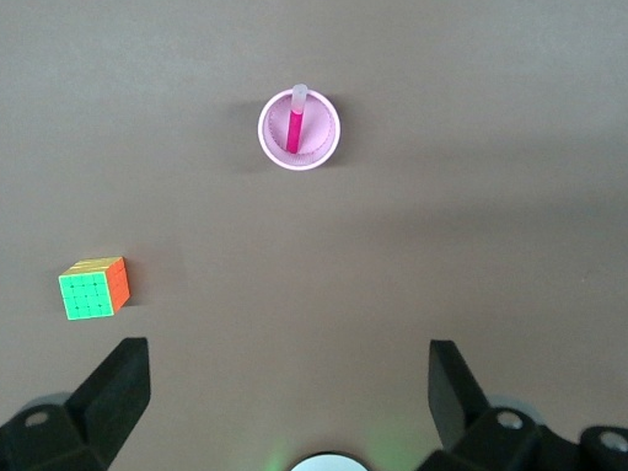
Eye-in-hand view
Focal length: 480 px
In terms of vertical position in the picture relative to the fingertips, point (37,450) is further down.
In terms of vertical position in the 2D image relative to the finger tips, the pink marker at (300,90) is further up.
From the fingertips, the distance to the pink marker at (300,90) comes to 381 millimeters.
